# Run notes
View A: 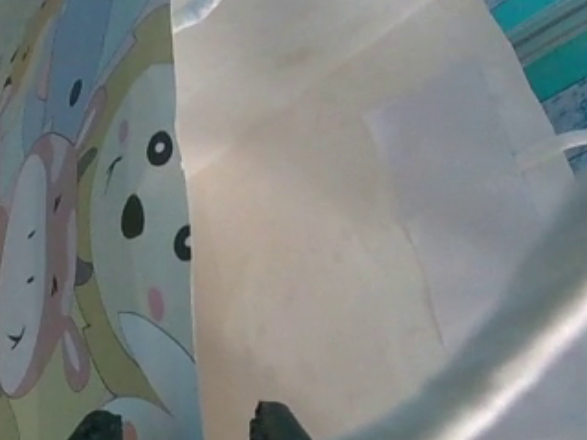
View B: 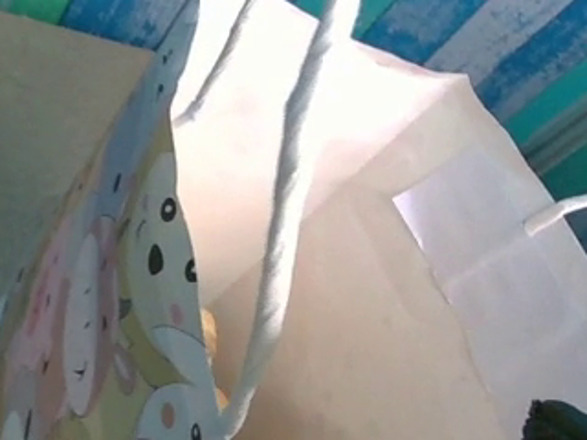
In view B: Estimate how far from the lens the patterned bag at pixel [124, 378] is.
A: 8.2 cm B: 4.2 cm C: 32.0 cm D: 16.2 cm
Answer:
D
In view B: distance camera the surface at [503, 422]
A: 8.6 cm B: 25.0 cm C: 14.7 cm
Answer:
B
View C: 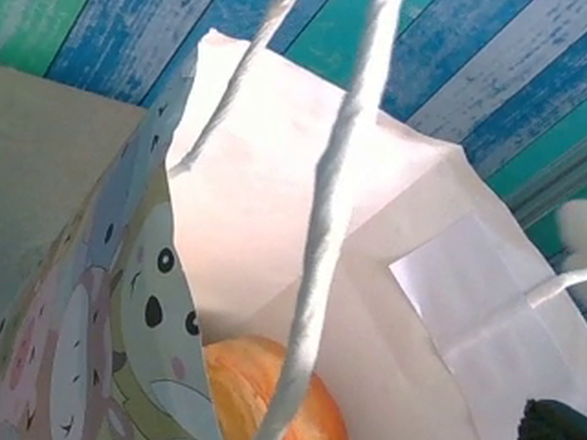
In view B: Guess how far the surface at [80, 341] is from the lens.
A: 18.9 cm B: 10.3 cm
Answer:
A
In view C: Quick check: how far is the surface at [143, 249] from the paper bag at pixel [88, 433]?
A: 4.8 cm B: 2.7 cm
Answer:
A
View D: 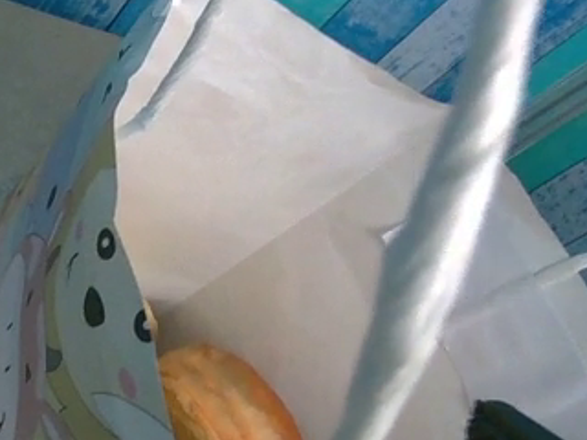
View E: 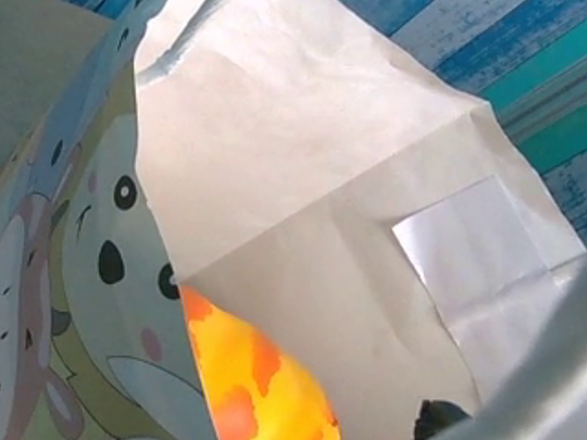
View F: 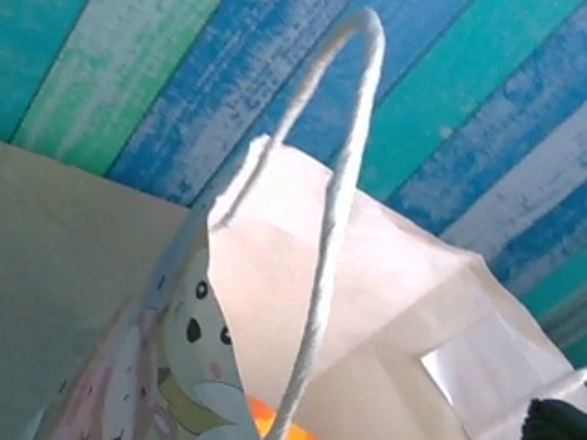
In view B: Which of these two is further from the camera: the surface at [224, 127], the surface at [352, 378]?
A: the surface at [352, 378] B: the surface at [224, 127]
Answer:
A
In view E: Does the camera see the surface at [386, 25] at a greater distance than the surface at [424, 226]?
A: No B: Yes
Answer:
B
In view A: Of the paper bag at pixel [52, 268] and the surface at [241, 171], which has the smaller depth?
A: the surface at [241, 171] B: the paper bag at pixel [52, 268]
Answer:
B
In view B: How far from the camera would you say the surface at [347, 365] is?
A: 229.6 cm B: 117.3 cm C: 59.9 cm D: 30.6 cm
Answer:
D
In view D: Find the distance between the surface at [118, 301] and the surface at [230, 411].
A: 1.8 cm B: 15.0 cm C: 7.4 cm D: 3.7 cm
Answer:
B
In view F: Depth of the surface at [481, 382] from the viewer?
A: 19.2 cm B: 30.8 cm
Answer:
B
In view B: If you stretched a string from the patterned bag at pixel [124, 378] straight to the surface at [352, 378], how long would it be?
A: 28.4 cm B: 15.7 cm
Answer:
B
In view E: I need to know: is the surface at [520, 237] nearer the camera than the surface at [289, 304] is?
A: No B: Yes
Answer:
B
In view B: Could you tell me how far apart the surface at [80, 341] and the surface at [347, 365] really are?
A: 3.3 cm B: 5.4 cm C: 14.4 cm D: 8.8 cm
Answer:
C
